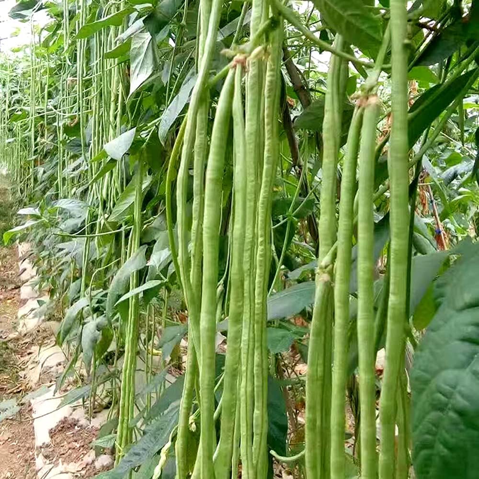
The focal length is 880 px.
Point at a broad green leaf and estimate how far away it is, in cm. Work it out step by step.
Location: (276, 417)
Endpoints: (272, 377), (280, 454)
Size in pixels = sqrt((280 - 272)^2 + (454 - 377)^2) = 77 px
Physical size: about 10.0 cm
Depth = focal length * physical size / size in pixels = 880 * 10.0 / 77 = 114.3 cm
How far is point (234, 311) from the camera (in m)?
0.89
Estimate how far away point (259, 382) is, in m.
0.91
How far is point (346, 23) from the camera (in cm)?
92.9
